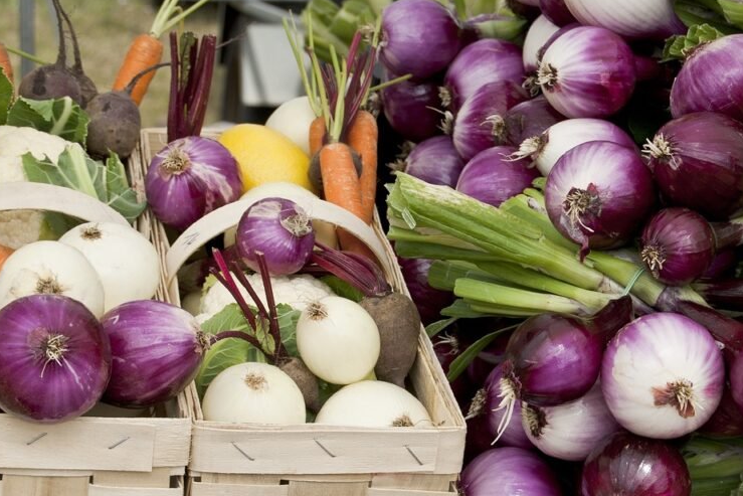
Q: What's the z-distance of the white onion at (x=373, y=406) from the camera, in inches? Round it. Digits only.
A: 44
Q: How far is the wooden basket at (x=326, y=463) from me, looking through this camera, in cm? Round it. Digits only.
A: 105
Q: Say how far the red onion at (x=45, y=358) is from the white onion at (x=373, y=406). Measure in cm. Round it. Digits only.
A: 24
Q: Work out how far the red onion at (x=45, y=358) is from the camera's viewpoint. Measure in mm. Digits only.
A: 988
